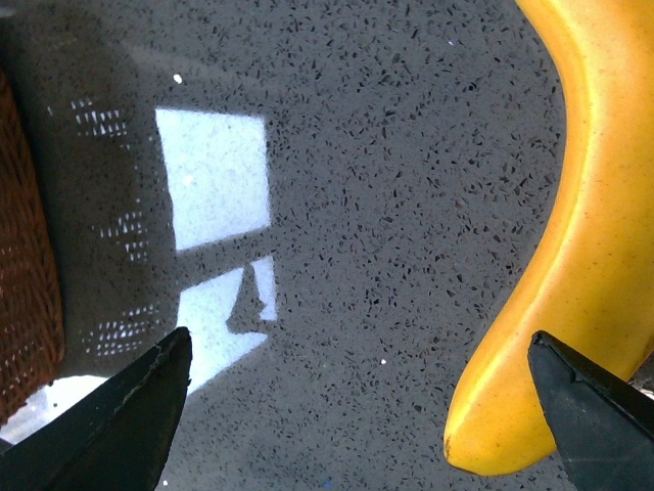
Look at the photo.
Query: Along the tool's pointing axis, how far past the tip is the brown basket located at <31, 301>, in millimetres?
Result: ~113 millimetres.
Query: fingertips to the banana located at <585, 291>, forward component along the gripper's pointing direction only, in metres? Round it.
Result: ~0.01 metres.
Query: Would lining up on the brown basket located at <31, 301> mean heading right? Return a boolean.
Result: False
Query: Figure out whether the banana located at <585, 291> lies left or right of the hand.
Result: Right.
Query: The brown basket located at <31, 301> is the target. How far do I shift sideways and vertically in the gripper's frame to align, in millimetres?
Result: Left: 182 millimetres / down: 75 millimetres.
